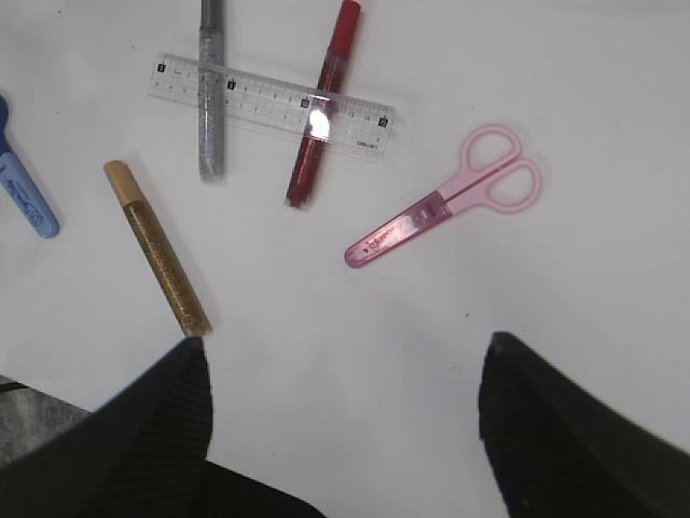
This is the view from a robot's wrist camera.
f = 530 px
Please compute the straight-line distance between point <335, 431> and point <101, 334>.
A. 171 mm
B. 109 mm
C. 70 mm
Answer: A.
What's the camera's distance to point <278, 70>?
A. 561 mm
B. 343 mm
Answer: B.
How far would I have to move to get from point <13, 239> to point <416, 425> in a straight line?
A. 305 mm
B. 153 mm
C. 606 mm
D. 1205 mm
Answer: A.
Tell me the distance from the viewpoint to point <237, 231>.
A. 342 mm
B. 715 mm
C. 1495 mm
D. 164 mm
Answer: A.
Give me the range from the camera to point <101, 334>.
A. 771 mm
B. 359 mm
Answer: B.
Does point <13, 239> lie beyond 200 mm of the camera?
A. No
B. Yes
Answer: B.
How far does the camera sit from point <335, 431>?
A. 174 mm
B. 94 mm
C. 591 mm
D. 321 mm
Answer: D.
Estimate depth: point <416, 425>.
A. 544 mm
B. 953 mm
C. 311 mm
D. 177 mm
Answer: C.
